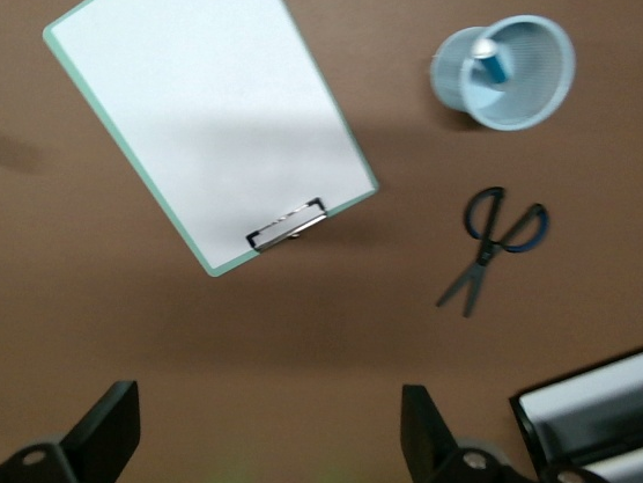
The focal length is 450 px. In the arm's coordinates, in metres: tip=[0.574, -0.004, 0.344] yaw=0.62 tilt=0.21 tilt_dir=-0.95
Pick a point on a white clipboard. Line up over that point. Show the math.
White clipboard: at (186, 53)
Where the gripper would land: (290, 185)
Error right in the picture ≈ -0.101 m
Error up in the picture ≈ 0.136 m
Picture right, in the arm's axes = (cos(yaw), sin(yaw)) = (cos(0.62), sin(0.62)) = (0.814, 0.581)
Picture up, in the arm's axes = (-sin(yaw), cos(yaw)) = (-0.581, 0.814)
Move = error right * picture right + error up * picture up = -0.101 * (0.814, 0.581) + 0.136 * (-0.581, 0.814) = (-0.161, 0.052) m
Target = tip + move = (0.574, -0.004) + (-0.161, 0.052) = (0.413, 0.048) m
Length of the move = sqrt((-0.161)^2 + 0.052^2) = 0.169 m
Lined up before moving (within 0.02 m)? 0.169 >= 0.02, so no
